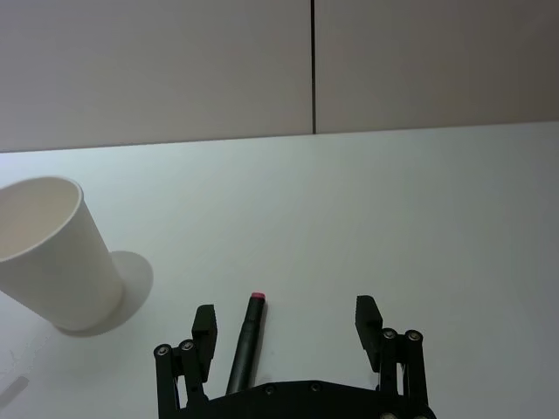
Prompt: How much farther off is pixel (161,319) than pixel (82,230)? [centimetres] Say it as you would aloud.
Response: Seven centimetres.

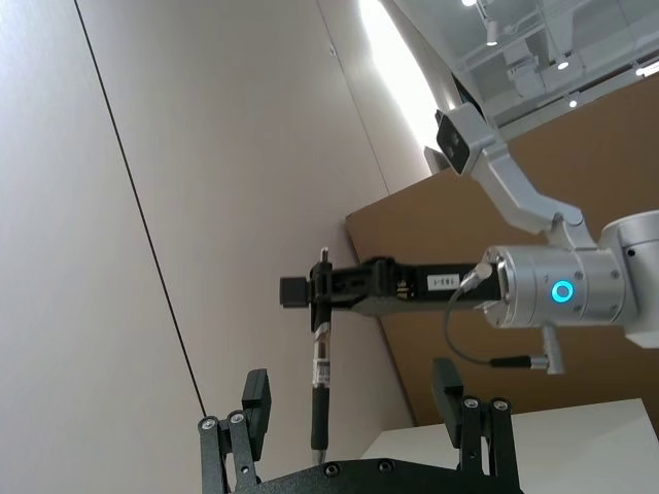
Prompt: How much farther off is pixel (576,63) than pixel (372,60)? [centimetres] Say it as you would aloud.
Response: One hundred sixty-seven centimetres.

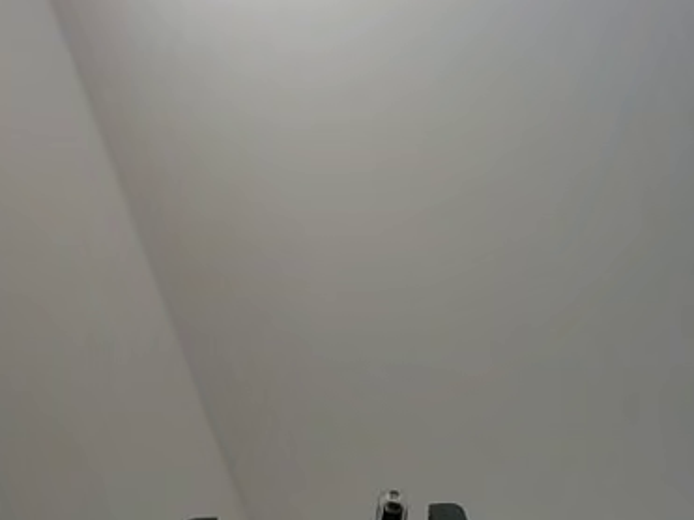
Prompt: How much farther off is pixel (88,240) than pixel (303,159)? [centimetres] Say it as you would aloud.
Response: Twelve centimetres.

